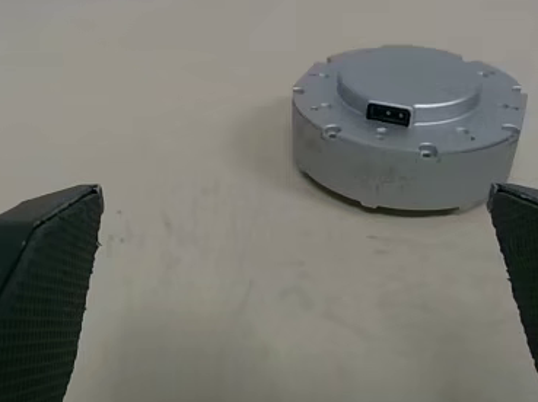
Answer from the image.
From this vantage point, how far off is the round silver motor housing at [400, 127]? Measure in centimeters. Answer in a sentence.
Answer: From where the picture was taken, the round silver motor housing at [400, 127] is about 19.1 cm away.
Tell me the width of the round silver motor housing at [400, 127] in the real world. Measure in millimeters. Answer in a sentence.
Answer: The real width of the round silver motor housing at [400, 127] is roughly 77 mm.
